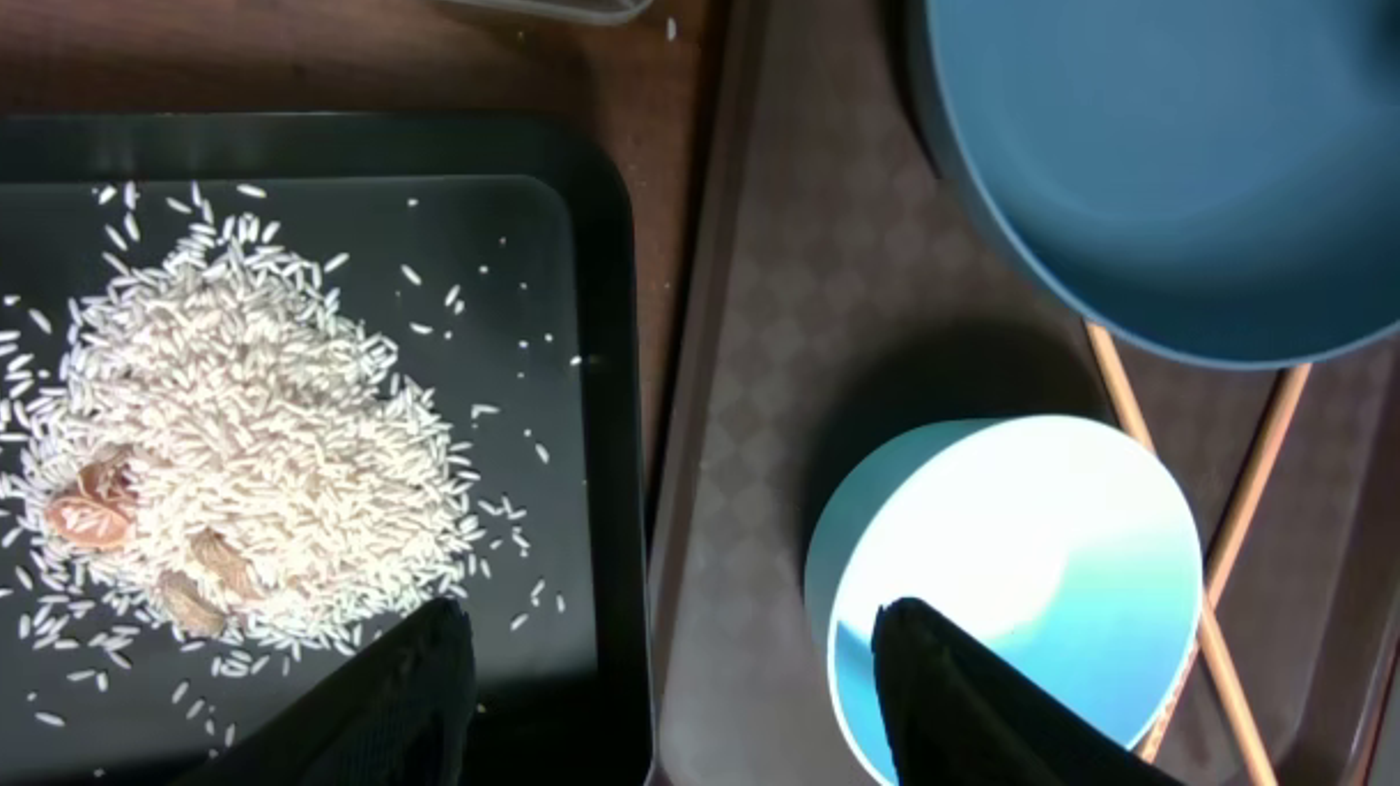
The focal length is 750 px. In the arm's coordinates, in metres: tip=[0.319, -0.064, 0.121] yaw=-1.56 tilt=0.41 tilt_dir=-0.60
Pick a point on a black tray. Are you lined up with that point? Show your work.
Black tray: at (451, 196)
Going straight down, the gripper lands at: (561, 437)
Gap right in the image: about -0.028 m
Gap up in the image: about 0.067 m
Image right, in the arm's axes = (cos(yaw), sin(yaw)) = (cos(-1.56), sin(-1.56)) = (0.011, -1.000)
Image up, in the arm's axes = (-sin(yaw), cos(yaw)) = (1.000, 0.011)
Move = gap right * image right + gap up * image up = -0.028 * (0.011, -1.000) + 0.067 * (1.000, 0.011) = (0.067, 0.029) m
Target = tip + move = (0.319, -0.064) + (0.067, 0.029) = (0.386, -0.035) m
Length of the move = sqrt(0.067^2 + 0.029^2) = 0.073 m
Lined up (within 0.02 m)? 0.073 >= 0.02, so no
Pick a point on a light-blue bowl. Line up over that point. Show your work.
Light-blue bowl: at (1014, 520)
Going straight down, the gripper lands at: (561, 437)
Gap right in the image: about 0.151 m
Gap up in the image: about -0.034 m
Image right, in the arm's axes = (cos(yaw), sin(yaw)) = (cos(-1.56), sin(-1.56)) = (0.011, -1.000)
Image up, in the arm's axes = (-sin(yaw), cos(yaw)) = (1.000, 0.011)
Move = gap right * image right + gap up * image up = 0.151 * (0.011, -1.000) + (-0.034) * (1.000, 0.011) = (-0.032, -0.151) m
Target = tip + move = (0.319, -0.064) + (-0.032, -0.151) = (0.287, -0.215) m
Length of the move = sqrt((-0.032)^2 + (-0.151)^2) = 0.154 m
Already lined up (within 0.02 m)? 0.154 >= 0.02, so no
